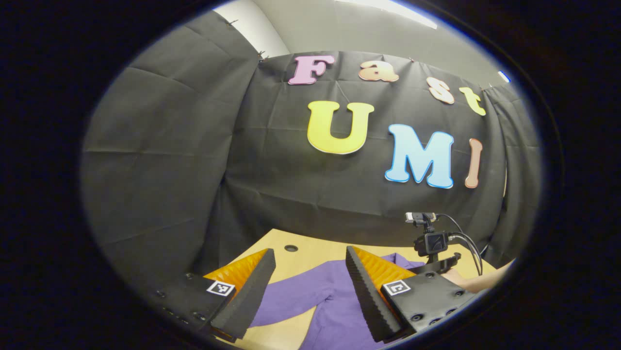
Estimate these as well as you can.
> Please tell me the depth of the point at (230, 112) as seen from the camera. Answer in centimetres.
Approximately 87 centimetres
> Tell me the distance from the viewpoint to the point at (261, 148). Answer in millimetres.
Approximately 862 millimetres
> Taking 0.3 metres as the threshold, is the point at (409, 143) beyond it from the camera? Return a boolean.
True
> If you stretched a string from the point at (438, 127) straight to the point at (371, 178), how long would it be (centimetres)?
Approximately 54 centimetres
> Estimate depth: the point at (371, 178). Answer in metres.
Approximately 0.69 metres
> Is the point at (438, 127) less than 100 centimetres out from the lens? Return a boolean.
True
